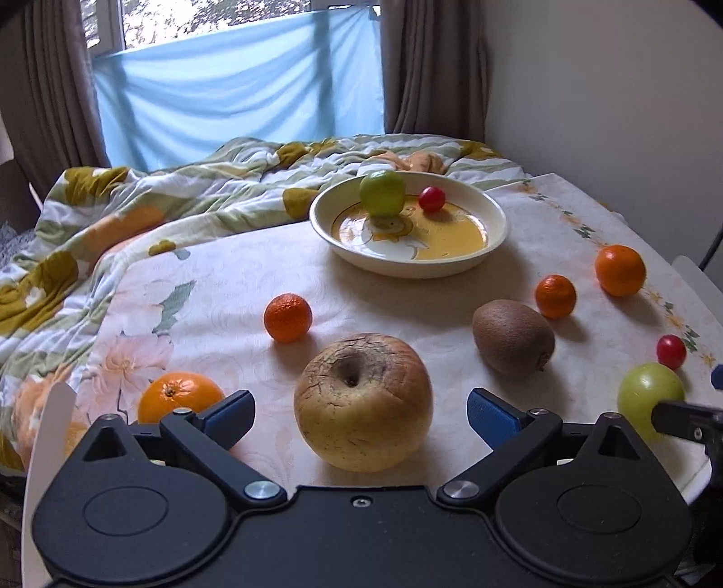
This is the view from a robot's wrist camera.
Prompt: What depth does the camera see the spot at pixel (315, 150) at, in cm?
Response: 103.0 cm from the camera.

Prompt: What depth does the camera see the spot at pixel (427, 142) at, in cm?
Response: 111.7 cm from the camera.

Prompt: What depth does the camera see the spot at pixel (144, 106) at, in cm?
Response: 103.1 cm from the camera.

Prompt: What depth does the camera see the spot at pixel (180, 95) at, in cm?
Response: 106.4 cm from the camera.

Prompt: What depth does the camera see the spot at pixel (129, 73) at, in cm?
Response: 89.2 cm from the camera.

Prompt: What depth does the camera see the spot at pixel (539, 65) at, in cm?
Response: 80.5 cm from the camera.

